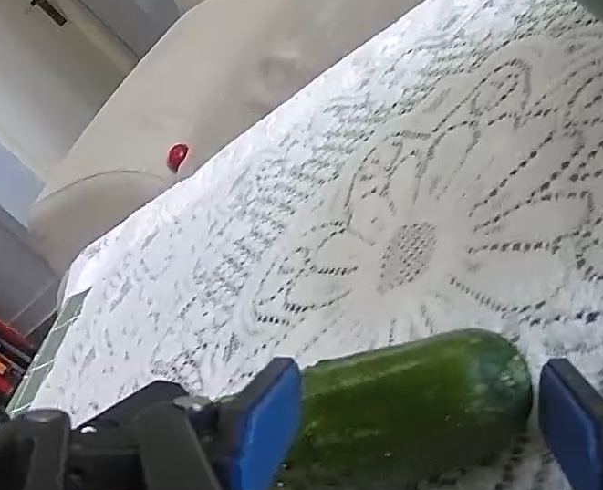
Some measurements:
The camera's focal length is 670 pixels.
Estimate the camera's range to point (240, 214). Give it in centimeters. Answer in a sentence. Seen from the camera, point (240, 214) lies at a depth of 45.4 cm.
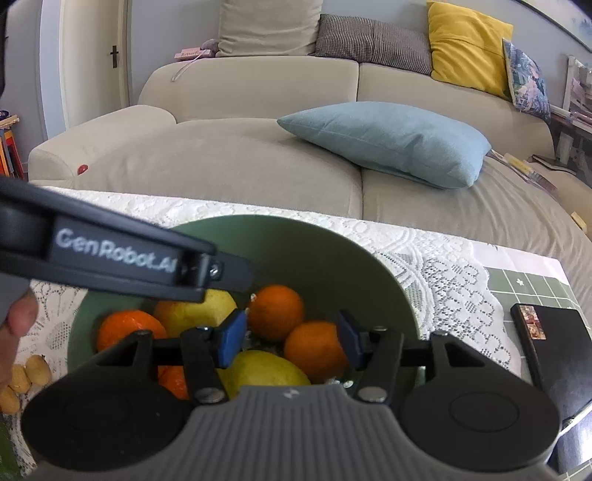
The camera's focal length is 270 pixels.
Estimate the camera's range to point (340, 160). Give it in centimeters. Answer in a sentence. Seen from the camera, point (340, 160) lies at a depth of 58.7 cm.
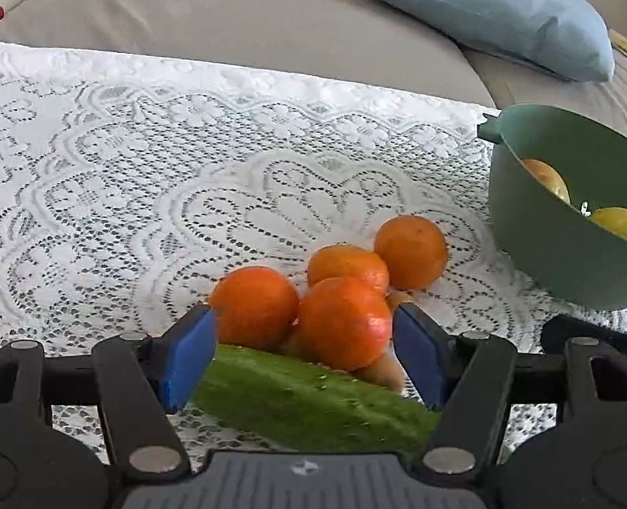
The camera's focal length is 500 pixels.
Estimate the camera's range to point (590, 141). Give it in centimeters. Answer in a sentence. Seen from the camera, point (590, 141) lies at a depth of 40.3 cm.
